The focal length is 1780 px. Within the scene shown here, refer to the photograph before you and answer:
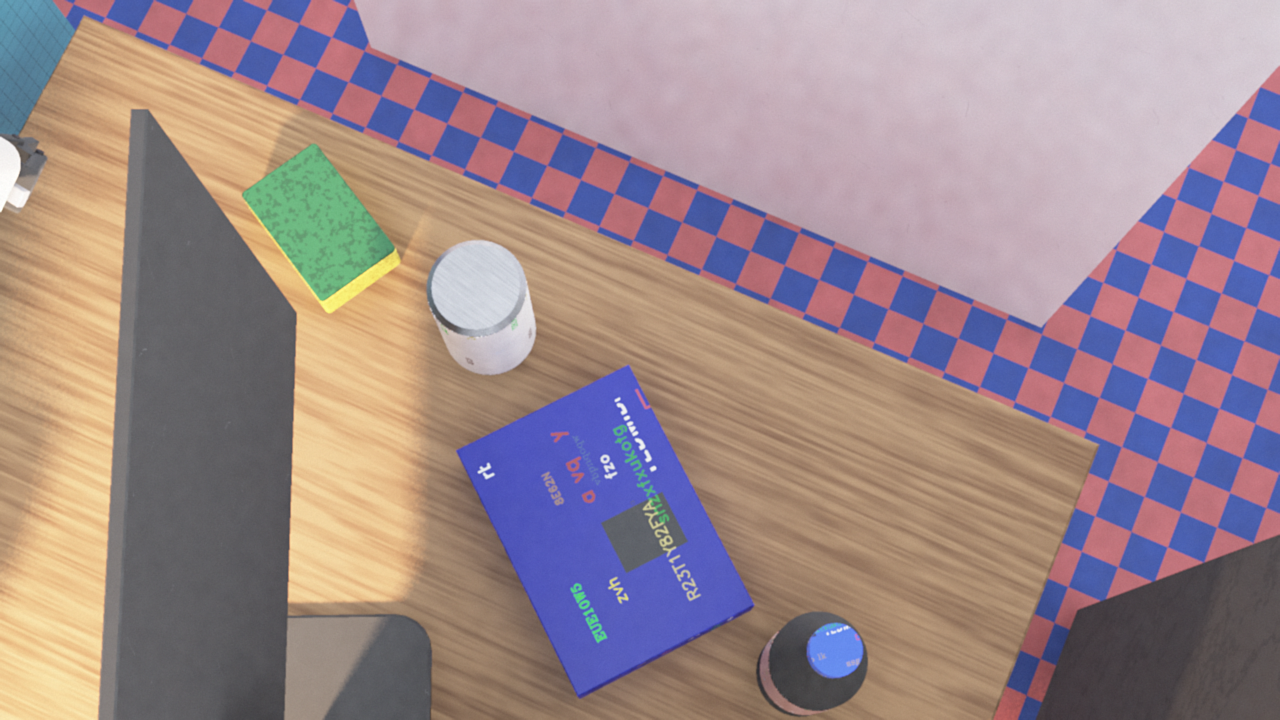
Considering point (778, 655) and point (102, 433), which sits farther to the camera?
point (102, 433)

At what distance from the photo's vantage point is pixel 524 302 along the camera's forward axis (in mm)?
1171

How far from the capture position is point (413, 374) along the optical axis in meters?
1.278

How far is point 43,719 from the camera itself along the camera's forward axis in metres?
1.222

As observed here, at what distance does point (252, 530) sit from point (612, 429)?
0.289 m

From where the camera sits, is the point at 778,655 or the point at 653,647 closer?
the point at 778,655

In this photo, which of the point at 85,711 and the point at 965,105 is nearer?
the point at 85,711

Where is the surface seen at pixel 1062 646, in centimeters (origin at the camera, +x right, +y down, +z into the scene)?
(45.7, 31.0, 192.4)

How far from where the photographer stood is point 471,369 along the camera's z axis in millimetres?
1267

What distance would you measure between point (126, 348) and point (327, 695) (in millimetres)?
485

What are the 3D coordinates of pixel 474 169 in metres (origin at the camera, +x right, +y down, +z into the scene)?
(-0.191, -0.219, 2.046)

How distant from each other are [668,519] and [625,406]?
0.084 m

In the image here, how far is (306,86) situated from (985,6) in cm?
96.1

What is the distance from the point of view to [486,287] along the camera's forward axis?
116.7cm

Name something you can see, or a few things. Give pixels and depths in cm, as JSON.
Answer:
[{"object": "can", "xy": [482, 306], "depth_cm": 116.4}, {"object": "bottle", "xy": [812, 664], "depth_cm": 101.2}]

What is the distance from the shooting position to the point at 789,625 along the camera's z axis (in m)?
1.096

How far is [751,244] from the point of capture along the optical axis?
2.026 metres

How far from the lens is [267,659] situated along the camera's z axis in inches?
42.16
